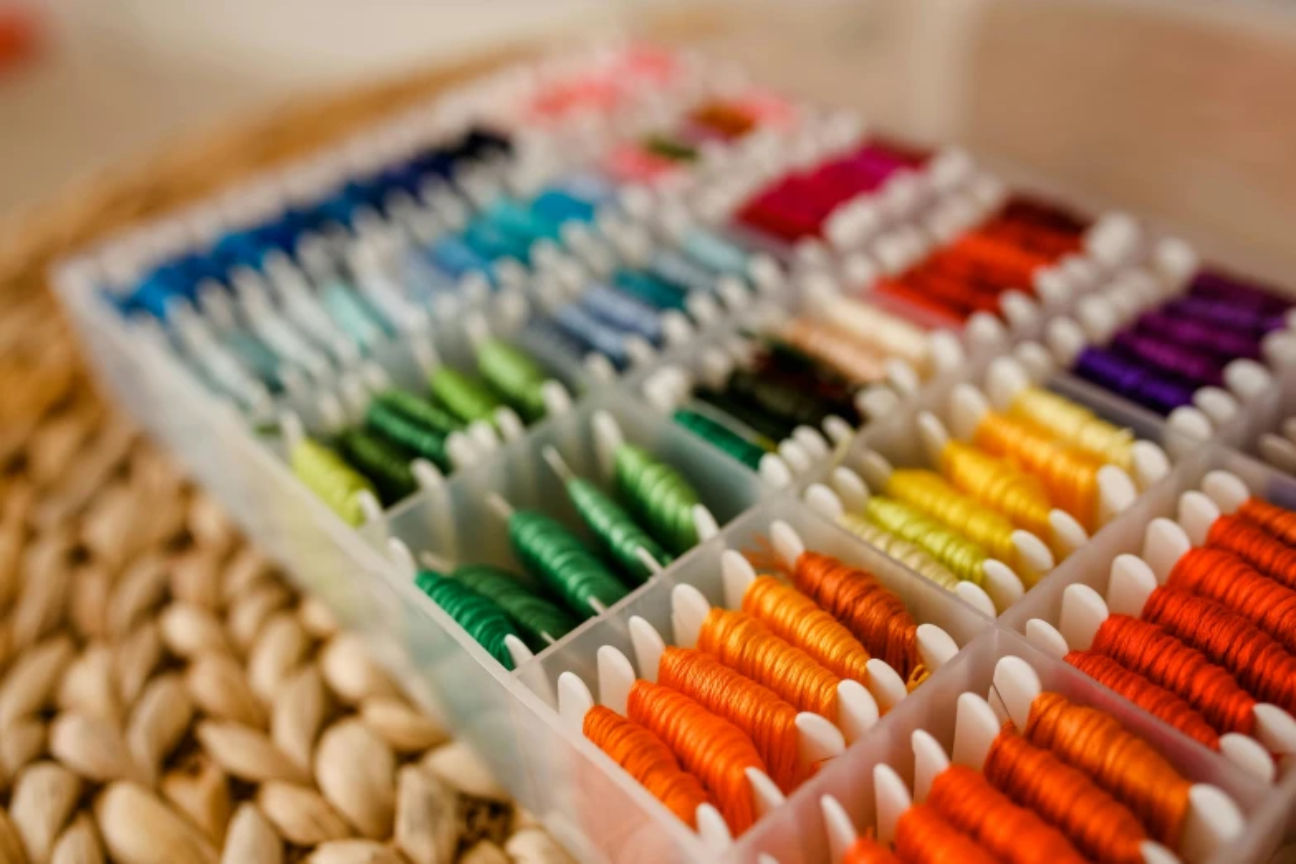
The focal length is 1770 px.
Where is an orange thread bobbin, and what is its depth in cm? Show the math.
Location: (1113, 762)
Endpoints: (1035, 700), (1185, 816)
Size in pixels = √((1185 - 1035)² + (816 - 700)²) = 190 px
Actual size ≈ 2.6 cm
Depth = focal length × actual size / size in pixels = 1770 × 2.6 / 190 = 24.2 cm
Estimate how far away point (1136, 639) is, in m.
0.261
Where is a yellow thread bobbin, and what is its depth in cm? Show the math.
Location: (1075, 426)
Endpoints: (1013, 398), (1132, 456)
Size in pixels = √((1132 - 1013)² + (456 - 398)²) = 132 px
Actual size ≈ 2.3 cm
Depth = focal length × actual size / size in pixels = 1770 × 2.3 / 132 = 30.8 cm
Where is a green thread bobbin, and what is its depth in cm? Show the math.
Location: (518, 604)
Endpoints: (464, 565), (563, 636)
Size in pixels = √((563 - 464)² + (636 - 565)²) = 122 px
Actual size ≈ 2.0 cm
Depth = focal length × actual size / size in pixels = 1770 × 2.0 / 122 = 29.0 cm
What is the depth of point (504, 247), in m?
0.386
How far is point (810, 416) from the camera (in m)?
0.317
